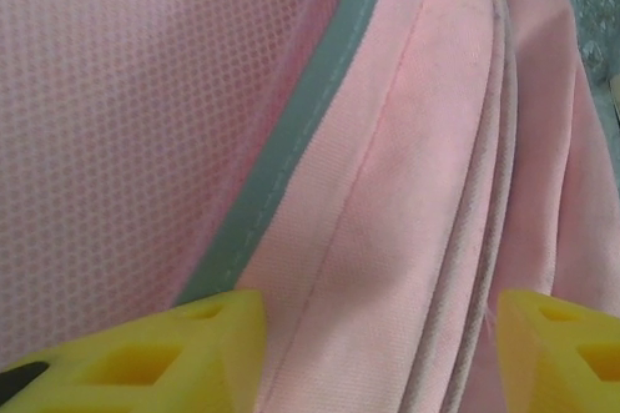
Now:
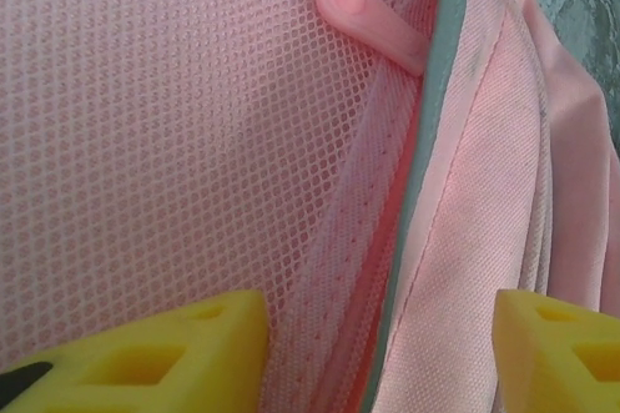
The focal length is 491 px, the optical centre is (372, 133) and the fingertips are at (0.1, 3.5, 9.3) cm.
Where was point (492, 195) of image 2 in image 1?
[442, 89]
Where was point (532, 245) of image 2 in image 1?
[481, 141]
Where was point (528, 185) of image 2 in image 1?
[479, 84]
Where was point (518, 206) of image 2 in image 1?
[468, 103]
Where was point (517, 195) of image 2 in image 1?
[467, 92]
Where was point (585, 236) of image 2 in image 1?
[547, 146]
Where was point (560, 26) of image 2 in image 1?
out of view
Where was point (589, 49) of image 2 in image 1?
out of view
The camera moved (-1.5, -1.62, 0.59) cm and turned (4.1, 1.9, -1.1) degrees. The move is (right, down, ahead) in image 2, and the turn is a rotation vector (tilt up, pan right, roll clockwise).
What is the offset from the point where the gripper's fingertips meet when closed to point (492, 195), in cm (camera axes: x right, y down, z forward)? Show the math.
Match in image 1: (442, 89)
Lens distortion: small
With the camera's turn undone = (442, 89) rotated by (-4.1, -1.9, 1.1) degrees = (426, 126)
Parallax in y = 126 - 195 = -69 px
Pixels from centre = 126 - 133 = -7 px
Depth = (focal length * move down - pixels from centre * move ahead) / parallax = (491 * (-1.62) - (-7) * 0.59) / (-69) = (-795.42 - (-4.13)) / (-69) = -791.29 / (-69) = 11.5 cm
Right of the camera = (x - centre x) * depth / focal length = (492 - 372) * 11.5 / 491 = 2.8 cm
Down from the camera = (y - centre y) * depth / focal length = (195 - 133) * 11.5 / 491 = 1.5 cm
Offset = (right, down, depth) - fingertips = (2.8, 1.5, 11.5) - (0.1, 3.5, 9.3) = (2.7, -2.0, 2.2) cm
Would the fingertips close on that exact spot? no
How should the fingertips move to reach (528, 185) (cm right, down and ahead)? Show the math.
Match in image 1: (479, 84)
Lens distortion: small
With the camera's turn undone = (479, 84) rotated by (-4.1, -1.9, 1.1) degrees = (462, 121)
Parallax in x = 462 - 528 = -66 px
Pixels from centre = 462 - 372 = 90 px
Depth = (focal length * move right - pixels from centre * move ahead) / parallax = (491 * (-1.5) - 90 * 0.59) / (-66) = (-736.5 - 53.1) / (-66) = -789.6 / (-66) = 12.0 cm
Right of the camera = (x - centre x) * depth / focal length = (528 - 372) * 12.0 / 491 = 3.8 cm
Down from the camera = (y - centre y) * depth / focal length = (185 - 133) * 12.0 / 491 = 1.3 cm
Offset = (right, down, depth) - fingertips = (3.8, 1.3, 12.0) - (0.1, 3.5, 9.3) = (3.7, -2.2, 2.7) cm
Would the fingertips close on that exact spot? no
